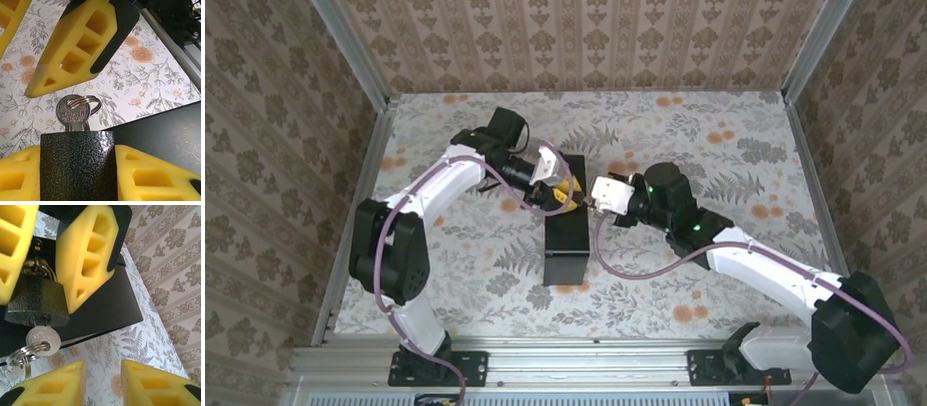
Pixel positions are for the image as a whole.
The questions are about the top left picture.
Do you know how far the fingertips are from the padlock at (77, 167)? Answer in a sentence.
The padlock at (77, 167) sits 1.1 cm from the gripper's fingertips.

